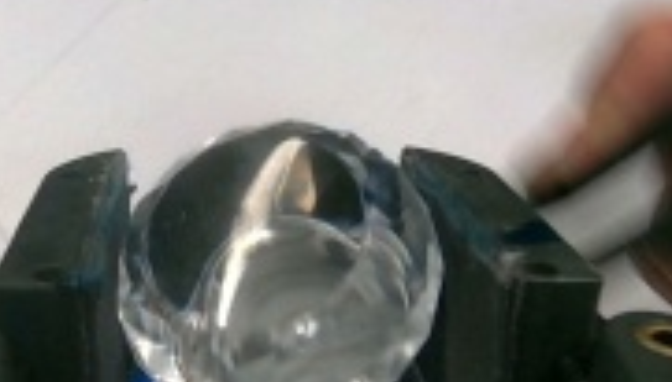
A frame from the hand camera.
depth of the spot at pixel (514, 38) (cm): 45.3
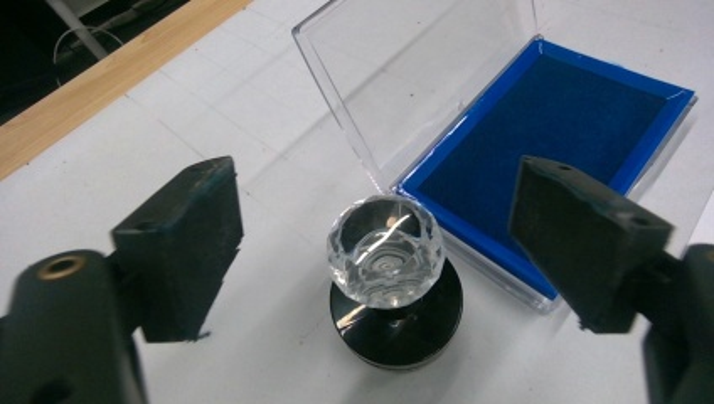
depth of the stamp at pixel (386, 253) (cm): 10.3
